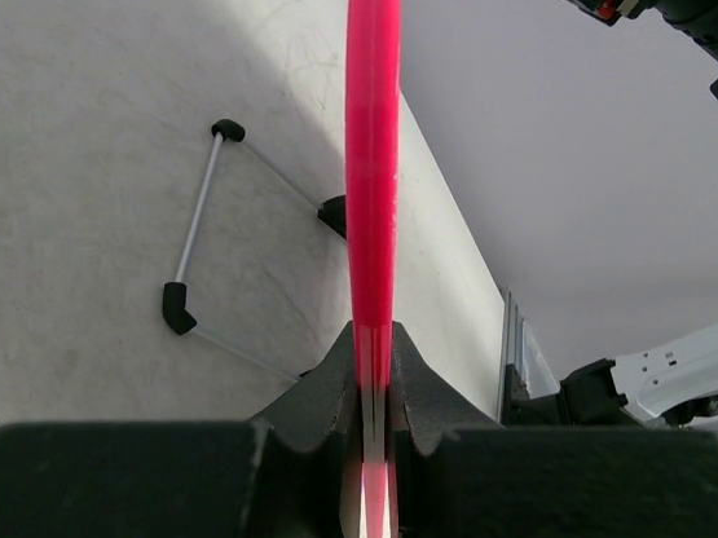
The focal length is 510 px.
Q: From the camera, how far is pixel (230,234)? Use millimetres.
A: approx. 307 millimetres
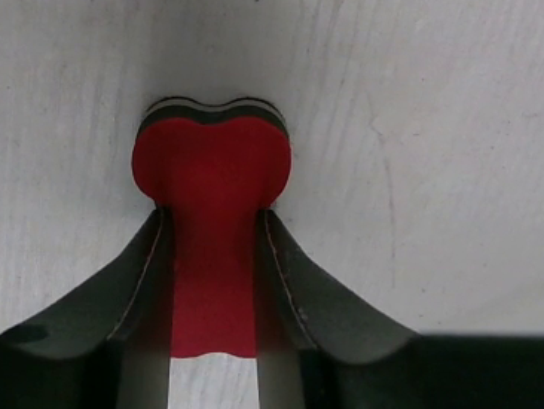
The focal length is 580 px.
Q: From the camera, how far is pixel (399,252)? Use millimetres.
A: approx. 177 millimetres
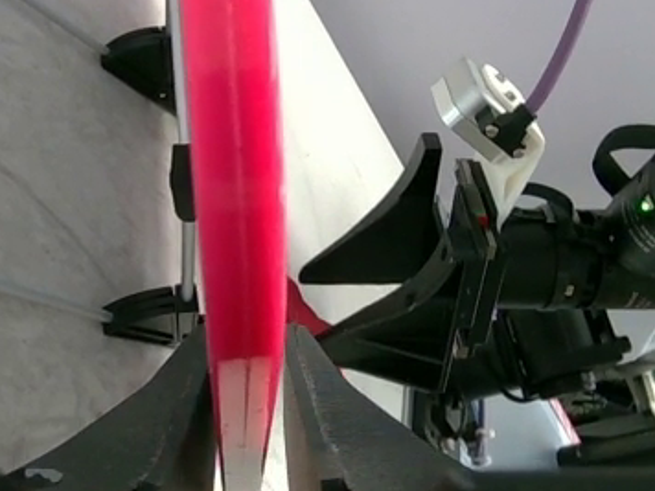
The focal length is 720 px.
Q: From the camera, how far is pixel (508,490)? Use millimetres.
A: approx. 35 millimetres
